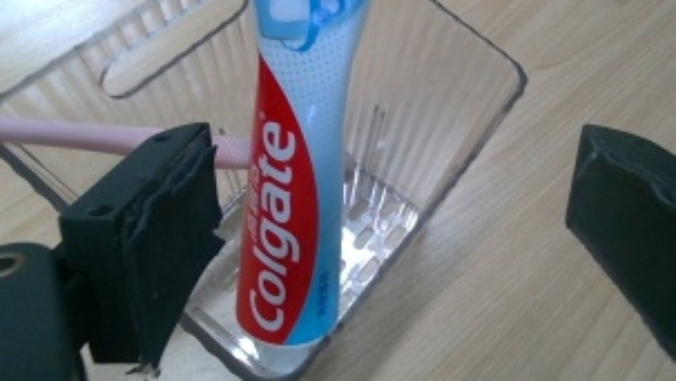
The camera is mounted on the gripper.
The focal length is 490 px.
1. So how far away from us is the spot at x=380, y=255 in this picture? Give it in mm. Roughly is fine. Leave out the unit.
218
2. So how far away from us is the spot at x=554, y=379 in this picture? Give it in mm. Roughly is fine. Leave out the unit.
199
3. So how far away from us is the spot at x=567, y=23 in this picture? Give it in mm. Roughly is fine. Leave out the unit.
291
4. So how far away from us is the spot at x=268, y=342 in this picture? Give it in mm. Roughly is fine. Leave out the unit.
163
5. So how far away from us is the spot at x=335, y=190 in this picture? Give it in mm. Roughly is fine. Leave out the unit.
144
